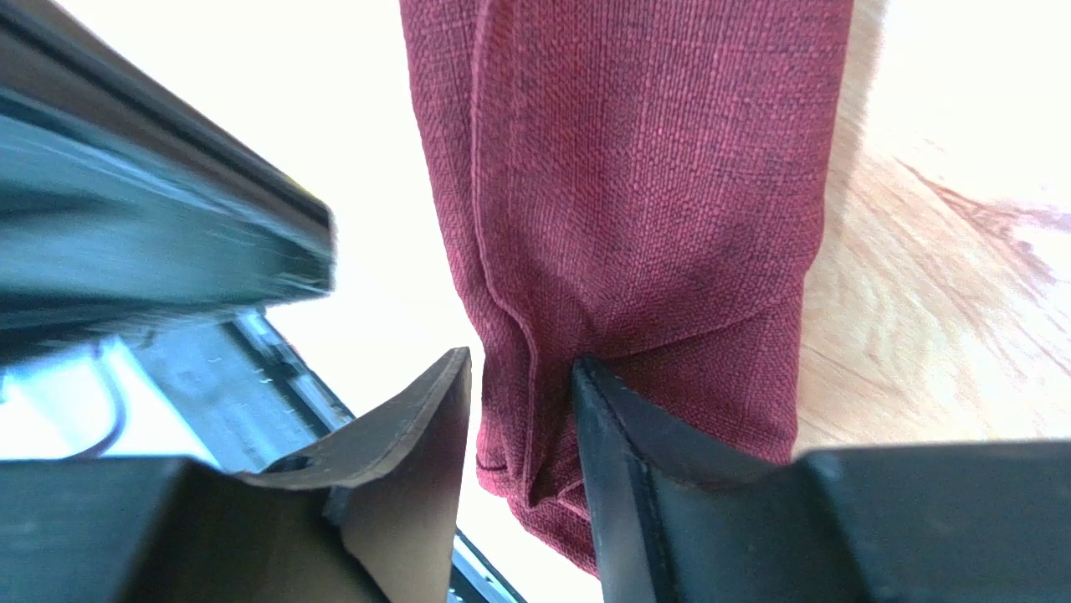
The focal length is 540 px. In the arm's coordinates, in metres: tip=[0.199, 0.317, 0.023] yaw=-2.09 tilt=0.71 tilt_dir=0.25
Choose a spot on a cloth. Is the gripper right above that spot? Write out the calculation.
Cloth: pixel (626, 118)
Going straight down, the gripper lands at: (526, 361)
Gap right in the picture ~ 0.026 m
Gap up in the picture ~ 0.065 m
Picture right, in the arm's axes = (cos(yaw), sin(yaw)) = (cos(-2.09), sin(-2.09)) = (-0.496, -0.868)
Picture up, in the arm's axes = (-sin(yaw), cos(yaw)) = (0.868, -0.496)
Move = gap right * picture right + gap up * picture up = 0.026 * (-0.496, -0.868) + 0.065 * (0.868, -0.496) = (0.044, -0.055) m
New position = tip + move = (0.199, 0.317) + (0.044, -0.055) = (0.243, 0.262) m
Distance to move = sqrt(0.044**2 + (-0.055)**2) = 0.070 m
Lined up (within 0.02 m)? 0.070 >= 0.02, so no
